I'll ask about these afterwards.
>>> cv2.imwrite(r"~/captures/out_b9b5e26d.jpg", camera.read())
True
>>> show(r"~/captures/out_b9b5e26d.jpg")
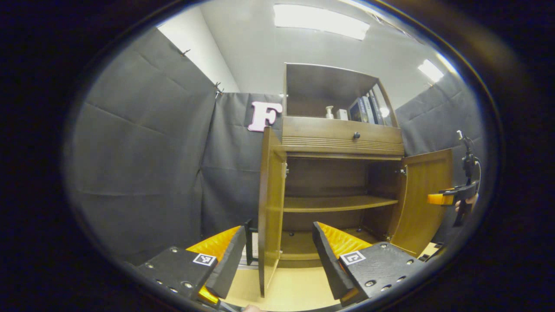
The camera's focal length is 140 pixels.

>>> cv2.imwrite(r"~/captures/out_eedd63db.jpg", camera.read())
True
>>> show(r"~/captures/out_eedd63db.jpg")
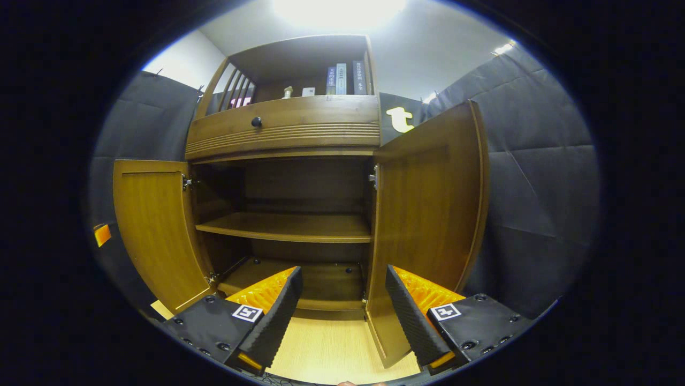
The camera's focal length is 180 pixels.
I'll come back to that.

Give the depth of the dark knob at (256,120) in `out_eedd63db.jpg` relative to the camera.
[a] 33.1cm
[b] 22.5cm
[a] 33.1cm
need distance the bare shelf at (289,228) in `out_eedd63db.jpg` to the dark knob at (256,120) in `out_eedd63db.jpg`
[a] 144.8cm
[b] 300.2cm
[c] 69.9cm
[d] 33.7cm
[d] 33.7cm
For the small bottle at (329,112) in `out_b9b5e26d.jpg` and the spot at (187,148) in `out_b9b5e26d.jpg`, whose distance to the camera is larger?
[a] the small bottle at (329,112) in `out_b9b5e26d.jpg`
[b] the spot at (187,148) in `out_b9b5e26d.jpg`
[b] the spot at (187,148) in `out_b9b5e26d.jpg`
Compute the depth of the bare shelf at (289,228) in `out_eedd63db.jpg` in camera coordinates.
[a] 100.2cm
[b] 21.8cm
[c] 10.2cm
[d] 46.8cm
[d] 46.8cm
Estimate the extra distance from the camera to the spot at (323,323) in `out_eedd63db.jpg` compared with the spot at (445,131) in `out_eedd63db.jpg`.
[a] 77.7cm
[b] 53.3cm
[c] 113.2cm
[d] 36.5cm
[d] 36.5cm
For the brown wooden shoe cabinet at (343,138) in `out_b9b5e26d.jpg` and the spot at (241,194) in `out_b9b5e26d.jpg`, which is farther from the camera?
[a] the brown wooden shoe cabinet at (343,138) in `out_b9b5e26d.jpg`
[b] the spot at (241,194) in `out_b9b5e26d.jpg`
[b] the spot at (241,194) in `out_b9b5e26d.jpg`
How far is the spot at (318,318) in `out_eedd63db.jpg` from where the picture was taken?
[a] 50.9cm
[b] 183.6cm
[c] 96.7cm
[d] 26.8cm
[a] 50.9cm
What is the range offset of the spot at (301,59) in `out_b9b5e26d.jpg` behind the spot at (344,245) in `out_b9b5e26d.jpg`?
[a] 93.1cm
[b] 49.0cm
[a] 93.1cm
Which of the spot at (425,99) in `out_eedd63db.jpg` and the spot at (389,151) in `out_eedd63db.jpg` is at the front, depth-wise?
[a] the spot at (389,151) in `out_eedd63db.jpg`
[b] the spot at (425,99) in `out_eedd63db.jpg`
[a] the spot at (389,151) in `out_eedd63db.jpg`
